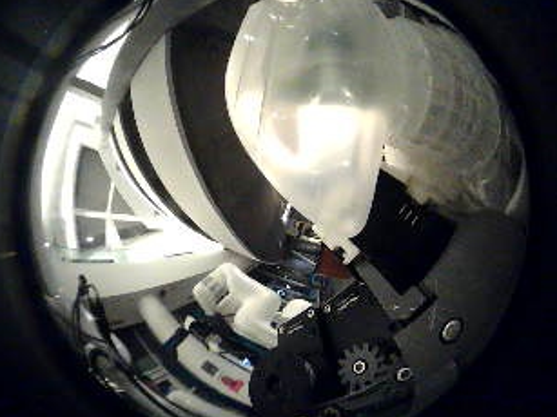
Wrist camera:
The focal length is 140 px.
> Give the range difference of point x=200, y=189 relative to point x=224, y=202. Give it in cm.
I'd say -37 cm.
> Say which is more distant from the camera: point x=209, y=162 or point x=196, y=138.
That's point x=209, y=162.
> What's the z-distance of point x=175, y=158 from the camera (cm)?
I'd say 136 cm.
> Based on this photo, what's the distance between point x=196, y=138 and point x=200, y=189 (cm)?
That's roughly 65 cm.
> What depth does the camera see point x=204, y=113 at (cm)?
Roughly 121 cm from the viewpoint.
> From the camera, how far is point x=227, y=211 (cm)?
The camera is 213 cm from point x=227, y=211.
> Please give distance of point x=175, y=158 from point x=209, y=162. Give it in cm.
Looks like 44 cm.
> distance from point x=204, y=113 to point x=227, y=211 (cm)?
Approximately 143 cm.
